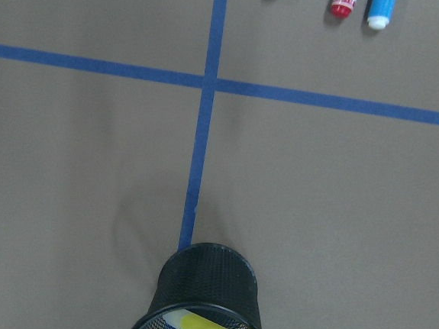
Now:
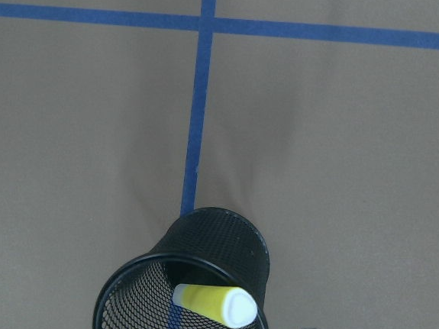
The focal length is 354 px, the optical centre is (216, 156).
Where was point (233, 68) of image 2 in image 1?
[231, 123]
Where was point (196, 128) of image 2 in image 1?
[196, 174]
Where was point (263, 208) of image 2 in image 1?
[252, 244]
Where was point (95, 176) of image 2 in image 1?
[97, 214]
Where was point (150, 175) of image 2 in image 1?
[152, 215]
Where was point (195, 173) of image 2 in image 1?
[193, 213]
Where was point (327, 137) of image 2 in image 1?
[309, 185]
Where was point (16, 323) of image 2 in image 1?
out of view
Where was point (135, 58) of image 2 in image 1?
[141, 108]
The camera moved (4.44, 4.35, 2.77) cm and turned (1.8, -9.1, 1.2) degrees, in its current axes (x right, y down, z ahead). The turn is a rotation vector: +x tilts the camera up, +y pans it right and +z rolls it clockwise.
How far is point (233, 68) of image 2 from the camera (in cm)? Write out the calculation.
Same point in image 1: (231, 123)
Lens distortion: small
Without the rotation = (231, 123) rotated by (-1.8, 9.1, -1.2) degrees = (287, 133)
Parallax in y = 133 - 68 = 65 px
Pixels from centre = 133 - 156 = -23 px
Depth = (focal length * move down - pixels from centre * move ahead) / parallax = (354 * 4.35 - (-23) * 2.77) / 65 = (1539.9 - (-63.71)) / 65 = 1603.61 / 65 = 24.7 cm
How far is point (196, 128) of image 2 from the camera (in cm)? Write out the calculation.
Same point in image 1: (196, 174)
Lens distortion: small
Without the rotation = (196, 174) rotated by (-1.8, 9.1, -1.2) degrees = (253, 185)
Parallax in x = 253 - 196 = 57 px
Pixels from centre = 253 - 216 = 37 px
Depth = (focal length * move right - pixels from centre * move ahead) / parallax = (354 * 4.44 - 37 * 2.77) / 57 = (1571.76 - 102.49) / 57 = 1469.27 / 57 = 25.8 cm
